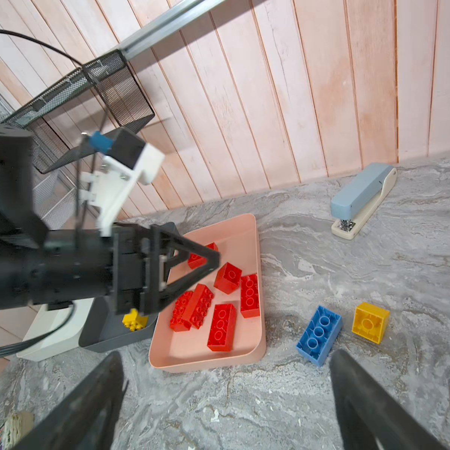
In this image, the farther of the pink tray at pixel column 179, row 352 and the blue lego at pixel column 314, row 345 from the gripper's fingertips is the pink tray.
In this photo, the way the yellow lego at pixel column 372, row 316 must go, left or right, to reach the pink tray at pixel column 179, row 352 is left.
